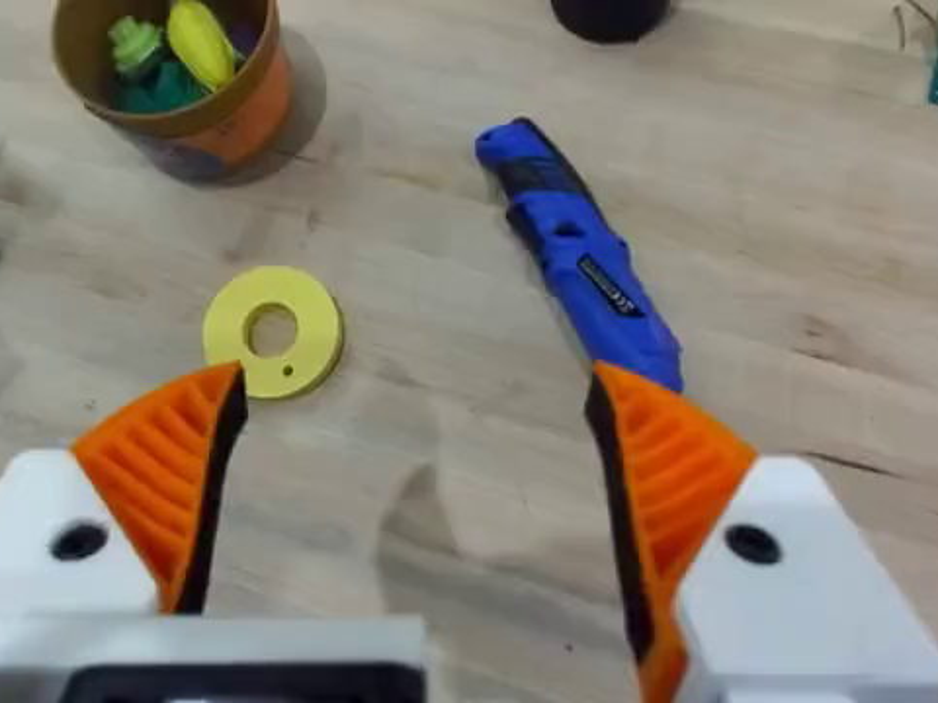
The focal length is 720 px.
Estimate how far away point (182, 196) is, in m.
0.509
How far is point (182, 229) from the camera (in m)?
0.503
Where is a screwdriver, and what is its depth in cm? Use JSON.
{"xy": [575, 256], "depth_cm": 42.8}
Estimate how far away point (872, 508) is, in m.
0.418
